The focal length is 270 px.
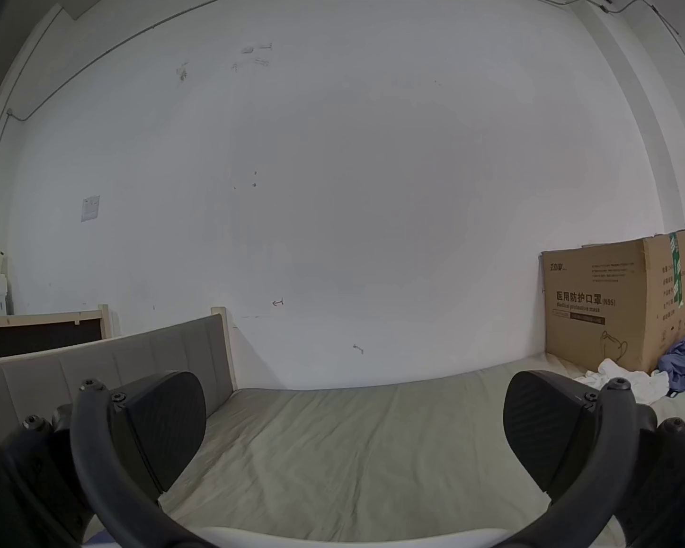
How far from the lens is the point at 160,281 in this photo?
1208 millimetres

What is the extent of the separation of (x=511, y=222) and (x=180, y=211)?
162.9 cm

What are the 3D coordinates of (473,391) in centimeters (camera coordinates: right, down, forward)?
(47.7, 45.2, 87.4)

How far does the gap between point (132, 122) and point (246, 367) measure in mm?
1695

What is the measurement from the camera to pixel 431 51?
3.550 feet

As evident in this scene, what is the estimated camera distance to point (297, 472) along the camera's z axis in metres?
0.56

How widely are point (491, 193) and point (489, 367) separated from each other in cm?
80.0

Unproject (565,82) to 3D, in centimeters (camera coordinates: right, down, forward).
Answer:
(144.0, -117.8, 99.8)

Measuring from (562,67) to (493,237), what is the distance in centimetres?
141.4

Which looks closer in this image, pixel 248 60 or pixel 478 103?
pixel 478 103

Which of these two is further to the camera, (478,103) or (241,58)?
(241,58)

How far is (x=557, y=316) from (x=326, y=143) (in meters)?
1.34

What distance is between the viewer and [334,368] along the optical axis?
1.14 metres

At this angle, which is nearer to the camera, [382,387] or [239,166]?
[382,387]

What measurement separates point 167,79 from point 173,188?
867 mm

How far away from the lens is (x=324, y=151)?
3.731 ft

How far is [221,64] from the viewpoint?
1181 mm

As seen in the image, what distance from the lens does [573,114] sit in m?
1.01

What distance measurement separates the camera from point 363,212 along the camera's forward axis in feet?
3.69

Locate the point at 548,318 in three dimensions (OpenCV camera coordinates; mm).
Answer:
(977, 243, 1036)

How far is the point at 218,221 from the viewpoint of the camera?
1.18 m
